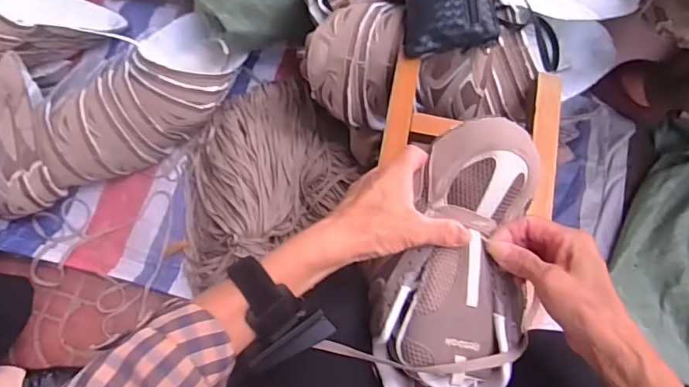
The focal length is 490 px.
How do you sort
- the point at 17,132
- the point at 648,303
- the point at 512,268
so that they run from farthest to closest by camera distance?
the point at 648,303 > the point at 17,132 > the point at 512,268

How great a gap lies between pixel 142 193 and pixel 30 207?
0.183 metres

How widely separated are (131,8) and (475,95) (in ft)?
2.610

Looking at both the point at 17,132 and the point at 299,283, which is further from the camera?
the point at 17,132

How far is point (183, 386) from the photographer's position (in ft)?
0.930

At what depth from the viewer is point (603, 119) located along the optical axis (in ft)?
3.230

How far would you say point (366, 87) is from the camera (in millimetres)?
736

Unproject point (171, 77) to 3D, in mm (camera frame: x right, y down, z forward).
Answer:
(-300, -201, 867)

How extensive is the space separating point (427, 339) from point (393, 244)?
79mm

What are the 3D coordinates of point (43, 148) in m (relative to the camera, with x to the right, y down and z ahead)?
(-0.488, -0.073, 0.810)

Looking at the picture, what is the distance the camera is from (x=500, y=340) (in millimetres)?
386

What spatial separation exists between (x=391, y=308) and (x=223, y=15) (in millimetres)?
681

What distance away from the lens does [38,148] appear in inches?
31.63

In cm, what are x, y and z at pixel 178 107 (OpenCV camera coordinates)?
(-29.0, -15.0, 87.3)

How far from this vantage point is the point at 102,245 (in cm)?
90.7

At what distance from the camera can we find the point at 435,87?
72.0 centimetres

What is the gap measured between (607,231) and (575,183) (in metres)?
0.109

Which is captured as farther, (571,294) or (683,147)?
(683,147)

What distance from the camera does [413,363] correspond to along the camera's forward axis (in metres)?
0.378

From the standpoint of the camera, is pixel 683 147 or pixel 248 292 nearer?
pixel 248 292

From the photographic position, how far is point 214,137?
0.912 meters

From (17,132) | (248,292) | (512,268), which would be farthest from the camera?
(17,132)

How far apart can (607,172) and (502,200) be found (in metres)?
0.683
